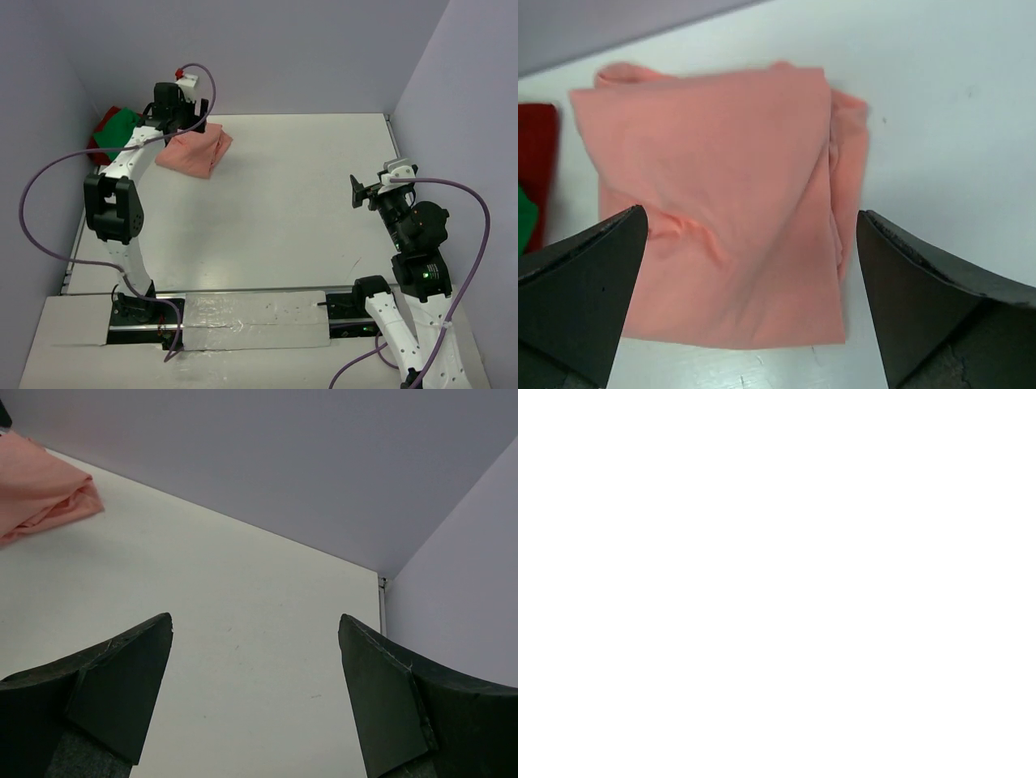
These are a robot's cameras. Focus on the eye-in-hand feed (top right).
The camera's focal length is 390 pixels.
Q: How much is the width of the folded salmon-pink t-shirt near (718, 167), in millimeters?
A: Looks like 219mm.
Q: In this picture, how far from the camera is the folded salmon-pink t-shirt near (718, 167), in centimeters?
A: It's 30.2cm away.
